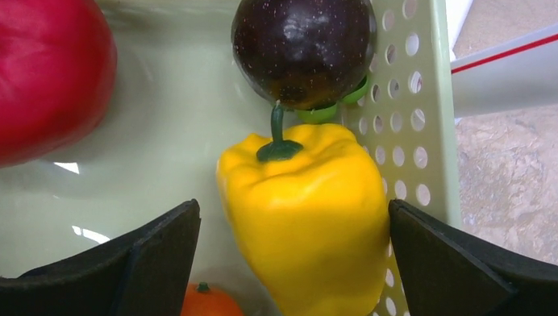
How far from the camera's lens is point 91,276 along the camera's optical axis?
0.073 metres

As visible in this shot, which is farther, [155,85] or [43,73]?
[155,85]

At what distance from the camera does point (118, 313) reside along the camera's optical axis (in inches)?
3.30

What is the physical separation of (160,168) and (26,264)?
7.6 centimetres

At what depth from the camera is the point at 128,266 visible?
88mm

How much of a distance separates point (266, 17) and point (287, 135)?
51 mm

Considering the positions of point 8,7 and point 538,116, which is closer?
point 8,7

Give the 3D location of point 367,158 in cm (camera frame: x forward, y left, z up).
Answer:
(13.7, -3.5, 0.0)

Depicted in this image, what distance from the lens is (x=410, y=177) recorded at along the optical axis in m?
0.138

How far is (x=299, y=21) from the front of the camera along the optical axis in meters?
0.135

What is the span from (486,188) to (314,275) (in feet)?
0.502

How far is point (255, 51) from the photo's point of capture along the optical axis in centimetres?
14.3

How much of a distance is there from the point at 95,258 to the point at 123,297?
0.46 inches

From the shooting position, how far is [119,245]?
0.096 m

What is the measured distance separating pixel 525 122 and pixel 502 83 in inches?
5.47

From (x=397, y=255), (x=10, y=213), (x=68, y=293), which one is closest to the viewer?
(x=68, y=293)

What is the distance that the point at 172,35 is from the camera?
0.181 metres

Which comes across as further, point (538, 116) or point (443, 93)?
point (538, 116)

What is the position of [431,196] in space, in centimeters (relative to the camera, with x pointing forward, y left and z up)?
(12.7, -5.7, -1.4)

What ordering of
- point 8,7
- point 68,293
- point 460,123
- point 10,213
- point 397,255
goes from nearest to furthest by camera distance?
point 68,293
point 8,7
point 397,255
point 10,213
point 460,123

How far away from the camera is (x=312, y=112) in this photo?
162mm

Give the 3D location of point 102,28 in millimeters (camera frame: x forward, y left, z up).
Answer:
(135, 67, 49)

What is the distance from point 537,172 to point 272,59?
8.17 inches
